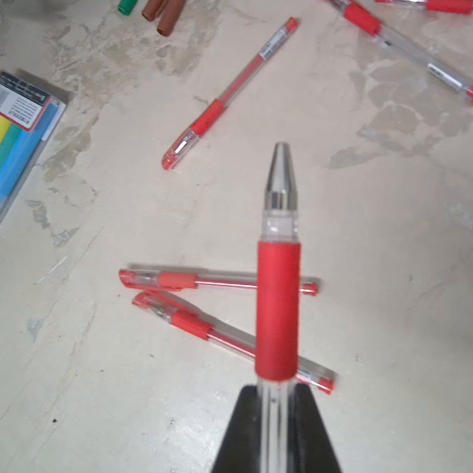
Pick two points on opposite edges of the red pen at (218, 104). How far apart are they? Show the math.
Real size ≈ 15.4 cm
Opposite edges: (162, 167), (296, 20)
Apparent size = sqrt((296 - 162)^2 + (167 - 20)^2) = 199 px
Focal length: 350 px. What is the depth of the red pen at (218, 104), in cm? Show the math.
Depth = focal length * real size / apparent size = 350 * 15.4 / 199 = 27.1 cm
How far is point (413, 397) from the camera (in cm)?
19.4
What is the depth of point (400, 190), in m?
0.225
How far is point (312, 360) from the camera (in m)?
0.215
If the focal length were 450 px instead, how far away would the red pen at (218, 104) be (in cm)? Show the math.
Depth = focal length * real size / apparent size = 450 * 15.4 / 199 = 34.8 cm
